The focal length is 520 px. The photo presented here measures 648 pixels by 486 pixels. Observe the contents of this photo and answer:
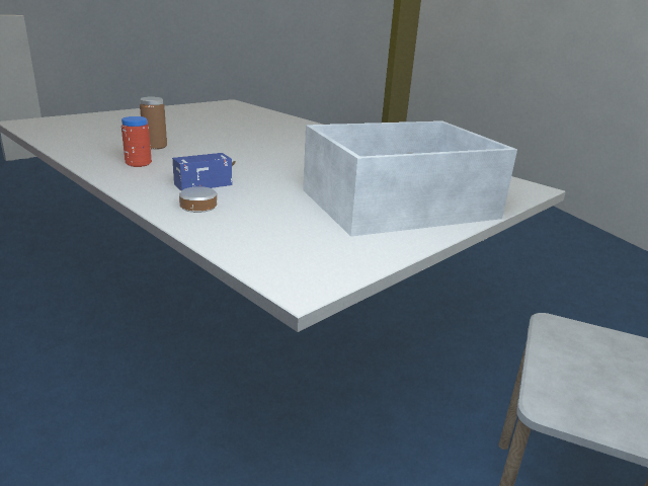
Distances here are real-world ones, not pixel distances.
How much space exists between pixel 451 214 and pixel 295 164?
0.56 meters

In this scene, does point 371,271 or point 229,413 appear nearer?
point 371,271

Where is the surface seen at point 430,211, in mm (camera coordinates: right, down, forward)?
(237, -71, 1145)

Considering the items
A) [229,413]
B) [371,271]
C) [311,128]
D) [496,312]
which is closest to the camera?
[371,271]

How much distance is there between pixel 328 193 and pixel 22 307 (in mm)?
1539

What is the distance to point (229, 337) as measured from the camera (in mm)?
1950

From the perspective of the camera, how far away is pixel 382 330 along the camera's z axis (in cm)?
205.0

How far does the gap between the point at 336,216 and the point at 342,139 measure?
0.26m

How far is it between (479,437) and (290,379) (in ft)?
2.07

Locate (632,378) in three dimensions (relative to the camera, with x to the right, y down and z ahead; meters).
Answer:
(0.676, 0.296, 1.130)

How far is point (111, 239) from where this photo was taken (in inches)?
104.70

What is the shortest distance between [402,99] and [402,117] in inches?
3.49

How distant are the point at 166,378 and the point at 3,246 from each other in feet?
4.53

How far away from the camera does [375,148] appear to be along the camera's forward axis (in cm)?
135.7

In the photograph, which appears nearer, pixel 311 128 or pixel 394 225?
pixel 394 225

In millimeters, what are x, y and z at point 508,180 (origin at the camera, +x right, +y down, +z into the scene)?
(428, -144, 1194)

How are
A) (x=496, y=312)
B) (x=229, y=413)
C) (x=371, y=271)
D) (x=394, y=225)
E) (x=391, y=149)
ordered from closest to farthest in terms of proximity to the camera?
(x=371, y=271), (x=394, y=225), (x=391, y=149), (x=229, y=413), (x=496, y=312)

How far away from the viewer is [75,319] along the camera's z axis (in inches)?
78.77

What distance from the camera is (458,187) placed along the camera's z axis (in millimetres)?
1146

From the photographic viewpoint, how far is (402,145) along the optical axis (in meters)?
1.39

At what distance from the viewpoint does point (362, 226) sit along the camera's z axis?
1093mm

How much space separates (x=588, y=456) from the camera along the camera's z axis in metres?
1.52

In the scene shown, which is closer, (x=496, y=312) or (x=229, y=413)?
(x=229, y=413)
